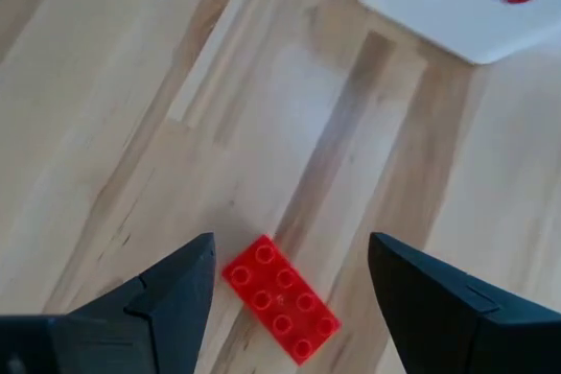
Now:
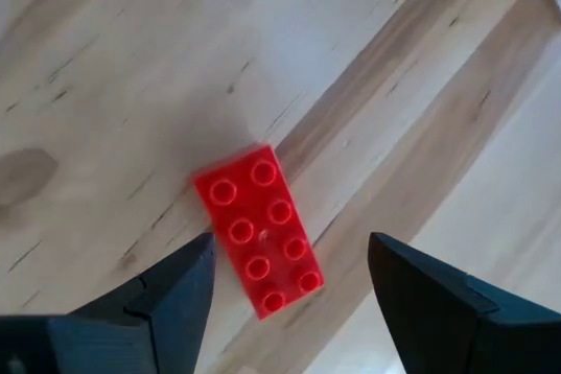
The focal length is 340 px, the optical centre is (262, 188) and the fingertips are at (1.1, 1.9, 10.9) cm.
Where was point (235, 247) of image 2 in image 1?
[260, 312]
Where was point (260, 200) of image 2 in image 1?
[269, 274]
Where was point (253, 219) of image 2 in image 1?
[268, 289]
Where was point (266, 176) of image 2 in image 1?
[268, 255]
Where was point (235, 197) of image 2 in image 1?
[250, 277]
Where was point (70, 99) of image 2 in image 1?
[132, 241]
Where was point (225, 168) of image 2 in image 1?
[237, 259]
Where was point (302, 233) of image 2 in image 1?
[308, 290]
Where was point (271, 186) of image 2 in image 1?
[273, 262]
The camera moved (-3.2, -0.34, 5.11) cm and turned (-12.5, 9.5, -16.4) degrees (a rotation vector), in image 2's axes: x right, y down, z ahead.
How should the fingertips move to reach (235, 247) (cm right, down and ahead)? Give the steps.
Same point in image 1: (260, 312)
Lens distortion: small
With the camera's turn undone = (260, 312) rotated by (12.5, -9.5, 16.4) degrees = (181, 222)
Shift in x = 181 - 235 = -54 px
Pixels from centre = 181 - 262 = -81 px
Depth = (focal length × move right - pixels from centre × move ahead) / shift = (340 × (-3.2) - (-81) × 5.11) / (-54) = (-1088 - (-413.91)) / (-54) = -674.09 / (-54) = 12.5 cm
Right of the camera = (x - centre x) × depth / focal length = (235 - 262) × 12.5 / 340 = -1.0 cm
Down from the camera = (y - centre y) × depth / focal length = (247 - 188) × 12.5 / 340 = 2.2 cm
From the fingertips = (right, down, depth) - fingertips = (-1.0, 2.2, 12.5) - (1.1, 1.9, 10.9) = (-2.1, 0.3, 1.6) cm
Between the fingers? maybe
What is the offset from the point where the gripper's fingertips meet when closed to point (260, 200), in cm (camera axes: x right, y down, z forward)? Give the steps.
Same point in image 1: (269, 274)
Lens distortion: small
With the camera's turn undone = (269, 274) rotated by (12.5, -9.5, 16.4) degrees = (200, 190)
Shift in x = 200 - 260 = -60 px
Pixels from centre = 200 - 262 = -62 px
Depth = (focal length × move right - pixels from centre × move ahead) / shift = (340 × (-3.2) - (-62) × 5.11) / (-60) = (-1088 - (-316.82)) / (-60) = -771.18 / (-60) = 12.9 cm
Right of the camera = (x - centre x) × depth / focal length = (260 - 262) × 12.9 / 340 = -0.1 cm
Down from the camera = (y - centre y) × depth / focal length = (200 - 188) × 12.9 / 340 = 0.5 cm
From the fingertips = (right, down, depth) - fingertips = (-0.1, 0.5, 12.9) - (1.1, 1.9, 10.9) = (-1.2, -1.4, 2.0) cm
Between the fingers? no
